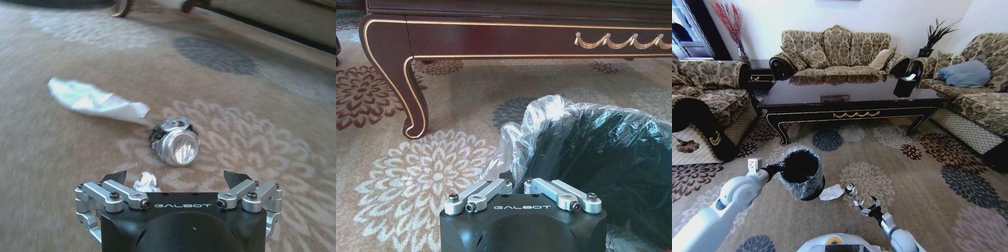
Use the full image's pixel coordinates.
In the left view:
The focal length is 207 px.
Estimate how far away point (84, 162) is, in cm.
29.6
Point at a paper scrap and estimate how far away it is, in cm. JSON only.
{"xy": [97, 101], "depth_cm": 39.7}
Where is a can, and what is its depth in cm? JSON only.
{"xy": [176, 144], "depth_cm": 31.4}
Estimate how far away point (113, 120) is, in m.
0.381
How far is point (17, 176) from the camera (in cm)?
25.8
